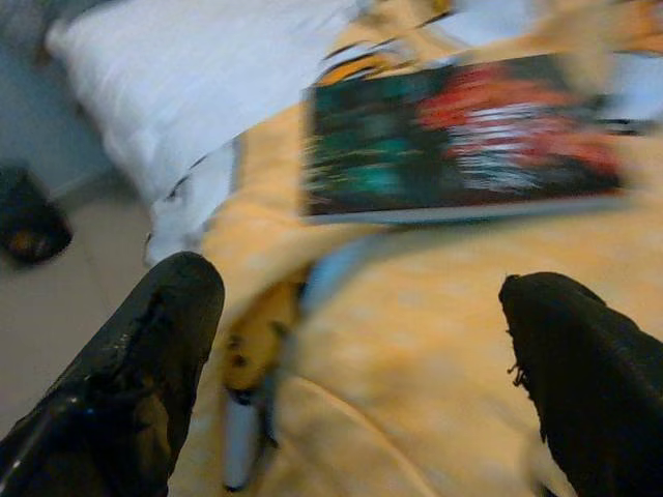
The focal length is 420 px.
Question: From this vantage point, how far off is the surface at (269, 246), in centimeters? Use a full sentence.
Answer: From the viewpoint of this photo, the surface at (269, 246) is 24.0 cm away.

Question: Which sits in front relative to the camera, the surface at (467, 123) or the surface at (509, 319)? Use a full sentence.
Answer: Of the surface at (467, 123) and the surface at (509, 319), the shallower in depth is the surface at (509, 319).

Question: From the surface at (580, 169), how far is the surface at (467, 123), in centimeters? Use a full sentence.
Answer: Going straight from the surface at (580, 169) to the surface at (467, 123) covers 7.2 cm.

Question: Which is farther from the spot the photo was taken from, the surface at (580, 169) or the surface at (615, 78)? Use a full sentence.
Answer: Ranking the surface at (580, 169) and the surface at (615, 78) by depth, the farther comes out as the surface at (615, 78).

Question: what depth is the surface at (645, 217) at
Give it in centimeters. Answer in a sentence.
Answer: The camera's distance to the surface at (645, 217) comes out to 21.7 cm.

